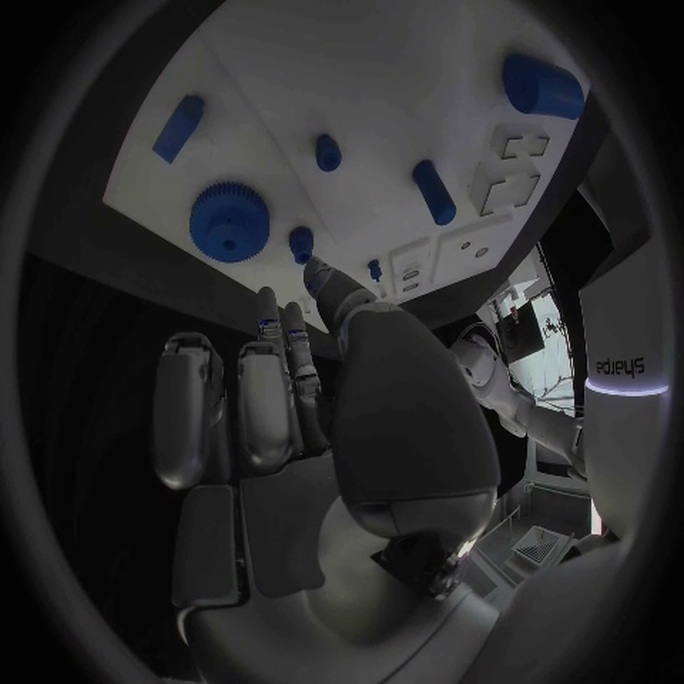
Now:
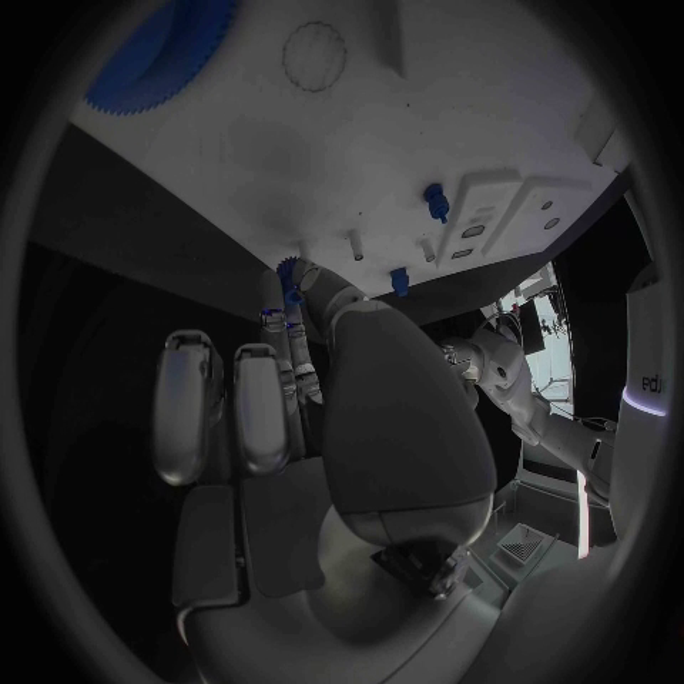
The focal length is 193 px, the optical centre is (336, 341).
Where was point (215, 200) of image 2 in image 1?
[257, 284]
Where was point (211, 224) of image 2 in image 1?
[253, 293]
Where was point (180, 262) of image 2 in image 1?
[230, 310]
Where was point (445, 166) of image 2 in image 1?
[375, 251]
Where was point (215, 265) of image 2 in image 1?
[252, 311]
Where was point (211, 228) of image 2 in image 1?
[253, 295]
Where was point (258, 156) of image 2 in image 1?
[278, 267]
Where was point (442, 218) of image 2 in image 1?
[378, 279]
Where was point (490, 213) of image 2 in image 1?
[419, 262]
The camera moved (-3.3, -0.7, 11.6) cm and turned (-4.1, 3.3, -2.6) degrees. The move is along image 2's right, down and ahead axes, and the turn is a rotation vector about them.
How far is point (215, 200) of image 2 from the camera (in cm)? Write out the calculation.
Match in image 1: (257, 284)
Lens distortion: too large to triangulate
Depth: about 9.0 cm
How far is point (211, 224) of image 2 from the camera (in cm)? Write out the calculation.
Match in image 1: (253, 293)
Lens distortion: too large to triangulate
Depth: about 10.6 cm
